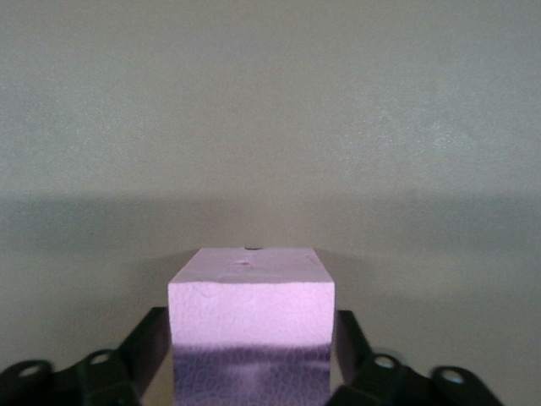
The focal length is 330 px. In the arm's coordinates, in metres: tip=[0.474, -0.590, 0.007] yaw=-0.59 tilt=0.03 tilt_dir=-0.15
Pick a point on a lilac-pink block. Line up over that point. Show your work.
Lilac-pink block: at (252, 310)
Where the gripper would land: (252, 330)
Gap right in the image ≈ 0.002 m
Gap up in the image ≈ 0.030 m
Image right, in the arm's axes = (cos(yaw), sin(yaw)) = (cos(-0.59), sin(-0.59)) = (0.831, -0.556)
Image up, in the arm's axes = (-sin(yaw), cos(yaw)) = (0.556, 0.831)
Move = gap right × image right + gap up × image up = 0.002 × (0.831, -0.556) + 0.030 × (0.556, 0.831) = (0.018, 0.024) m
New position = tip + move = (0.474, -0.590) + (0.018, 0.024) = (0.492, -0.566) m
Distance to move = √(0.018² + 0.024²) = 0.030 m
Lined up before moving (within 0.02 m)? 0.030 ≥ 0.02, so no
